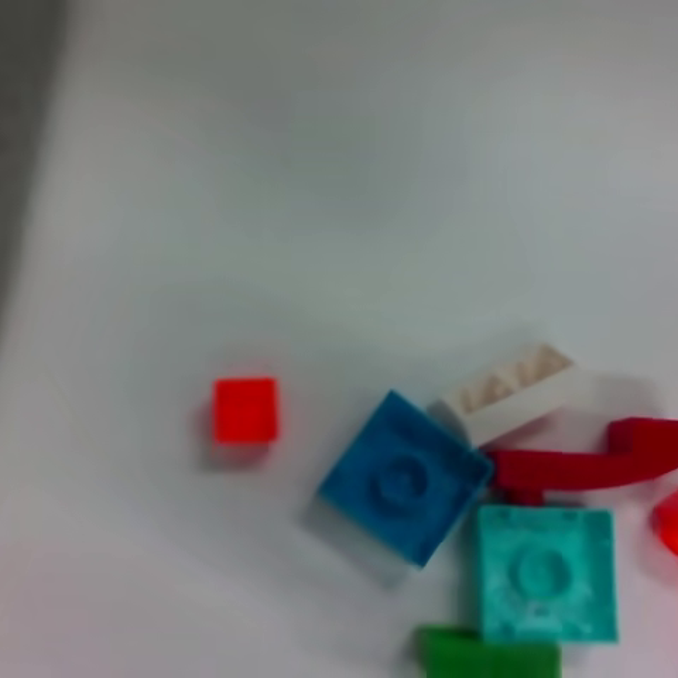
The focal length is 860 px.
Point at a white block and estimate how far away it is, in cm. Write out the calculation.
Position in the image: (527, 387)
Edges: (461, 423), (572, 361)
Span in the image = √((572 - 461)² + (423 - 361)²) = 127 px
Physical span ≈ 3.1 cm
Depth = focal length × physical span / span in the image = 860 × 3.1 / 127 = 21.0 cm
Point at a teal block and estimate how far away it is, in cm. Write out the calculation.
Position in the image: (547, 558)
Edges: (480, 574), (613, 574)
Span in the image = 613 - 480 = 133 px
Physical span ≈ 3.1 cm
Depth = focal length × physical span / span in the image = 860 × 3.1 / 133 = 20.0 cm
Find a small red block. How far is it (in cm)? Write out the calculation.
Position in the image: (245, 403)
Edges: (213, 411), (277, 411)
Span in the image = 277 - 213 = 64 px
Physical span ≈ 1.6 cm
Depth = focal length × physical span / span in the image = 860 × 1.6 / 64 = 21.5 cm
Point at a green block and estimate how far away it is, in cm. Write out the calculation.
Position in the image: (452, 653)
Edges: (418, 651), (560, 651)
Span in the image = 560 - 418 = 142 px
Physical span ≈ 3.3 cm
Depth = focal length × physical span / span in the image = 860 × 3.3 / 142 = 20.0 cm
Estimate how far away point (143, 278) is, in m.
0.23
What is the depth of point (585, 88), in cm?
23.3
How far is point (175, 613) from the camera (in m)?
0.21
